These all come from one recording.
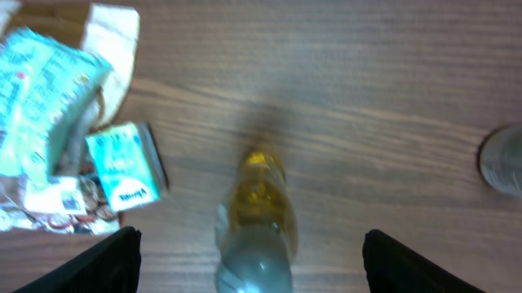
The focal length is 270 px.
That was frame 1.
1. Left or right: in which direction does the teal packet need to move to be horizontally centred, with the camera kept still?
right
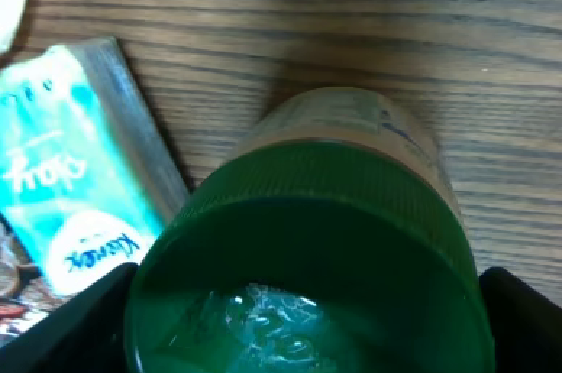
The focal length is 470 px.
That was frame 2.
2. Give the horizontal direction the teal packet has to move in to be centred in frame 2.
right
